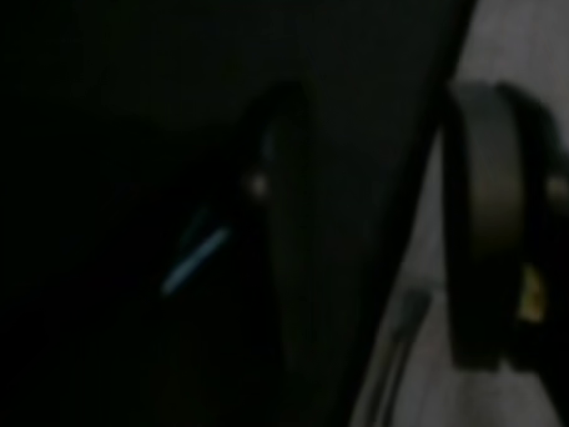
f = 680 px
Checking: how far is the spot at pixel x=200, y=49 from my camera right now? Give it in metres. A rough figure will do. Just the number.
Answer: 0.18
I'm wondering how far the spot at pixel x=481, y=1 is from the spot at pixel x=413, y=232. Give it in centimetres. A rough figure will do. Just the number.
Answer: 7
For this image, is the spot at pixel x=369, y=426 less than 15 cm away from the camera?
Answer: Nope
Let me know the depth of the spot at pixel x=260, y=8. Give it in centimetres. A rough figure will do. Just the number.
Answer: 17
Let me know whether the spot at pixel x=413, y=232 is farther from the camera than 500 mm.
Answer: Nope
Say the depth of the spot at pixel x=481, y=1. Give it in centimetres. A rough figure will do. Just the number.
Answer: 18
